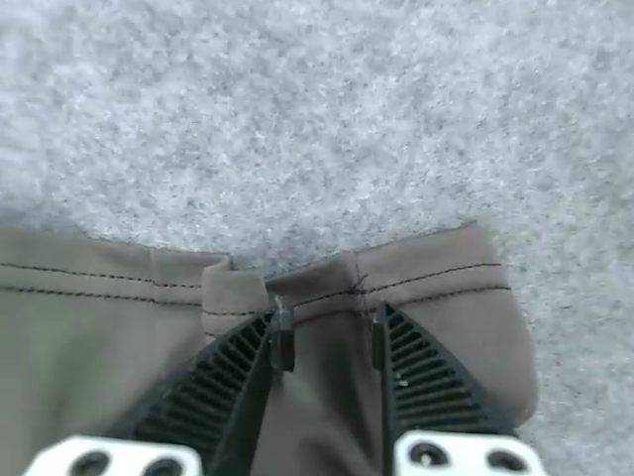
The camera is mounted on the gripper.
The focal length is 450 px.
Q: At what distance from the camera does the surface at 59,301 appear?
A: 13.3 cm
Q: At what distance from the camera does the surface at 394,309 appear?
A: 11.9 cm
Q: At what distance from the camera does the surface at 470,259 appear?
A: 13.3 cm
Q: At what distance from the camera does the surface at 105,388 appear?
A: 13.5 cm
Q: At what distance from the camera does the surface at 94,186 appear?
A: 13.2 cm
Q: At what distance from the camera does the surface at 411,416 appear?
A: 8.5 cm
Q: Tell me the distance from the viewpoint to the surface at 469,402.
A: 8.7 cm
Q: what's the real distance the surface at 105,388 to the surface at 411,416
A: 9.5 cm
